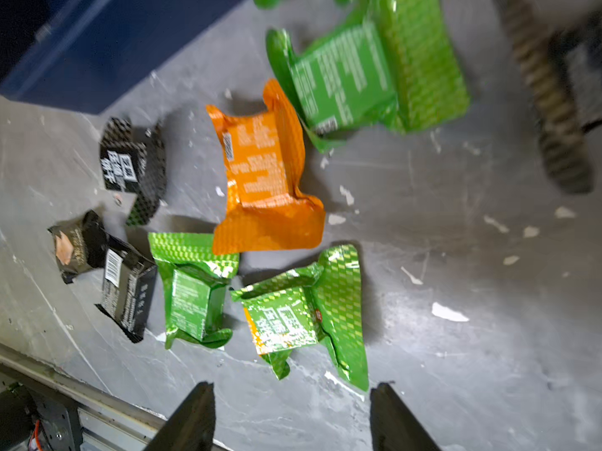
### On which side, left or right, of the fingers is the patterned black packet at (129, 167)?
The answer is left.

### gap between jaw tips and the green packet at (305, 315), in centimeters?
Close to 6.1cm.

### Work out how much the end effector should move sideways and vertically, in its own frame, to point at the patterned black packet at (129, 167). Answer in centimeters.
Shift 10.8cm to the left and 4.2cm up.

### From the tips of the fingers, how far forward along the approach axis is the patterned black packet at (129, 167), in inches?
It's 5.0in.

